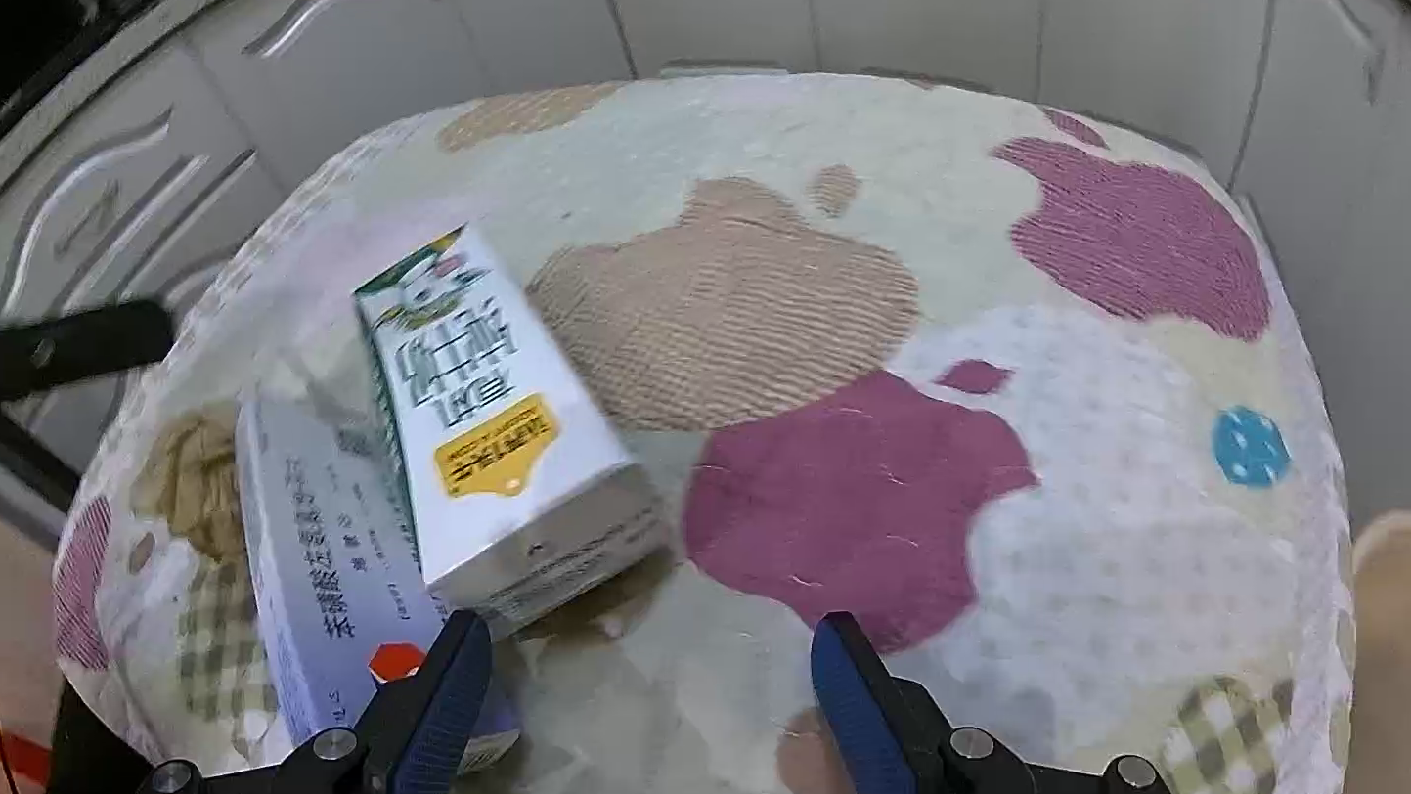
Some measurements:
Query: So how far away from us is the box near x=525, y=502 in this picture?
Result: I'd estimate 10.8 cm.
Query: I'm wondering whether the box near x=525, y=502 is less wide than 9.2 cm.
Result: yes
